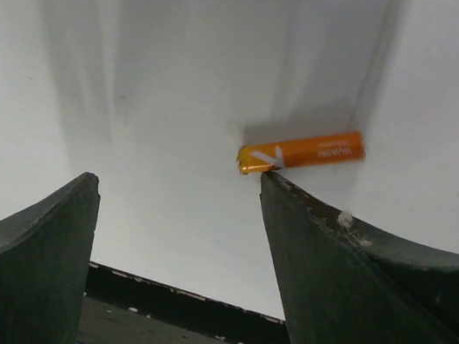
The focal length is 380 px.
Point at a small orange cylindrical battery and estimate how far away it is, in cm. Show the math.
Location: (340, 148)
Opposite edges: (238, 161), (363, 145)
Apparent size = sqrt((363 - 238)**2 + (161 - 145)**2) = 126 px
Physical size ~ 4.5 cm
Depth = focal length * physical size / apparent size = 380 * 4.5 / 126 = 13.6 cm
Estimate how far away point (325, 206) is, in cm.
10.5
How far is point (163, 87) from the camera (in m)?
0.146
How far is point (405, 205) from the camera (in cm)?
13.6
